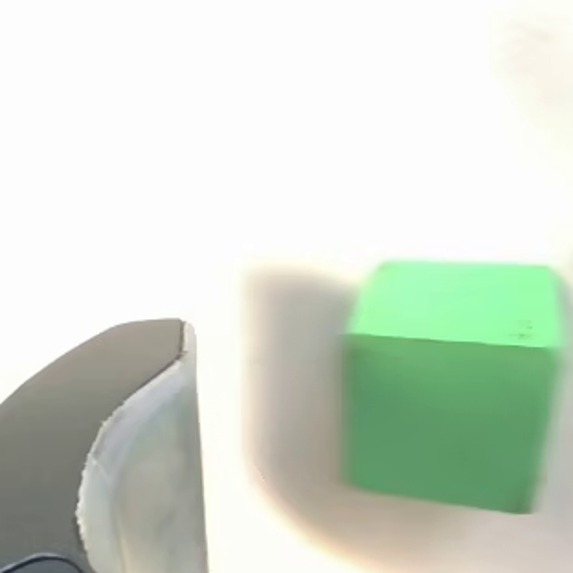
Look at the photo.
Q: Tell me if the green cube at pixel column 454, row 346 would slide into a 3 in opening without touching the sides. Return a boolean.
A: True
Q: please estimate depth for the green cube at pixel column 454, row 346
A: Around 13.9 cm.
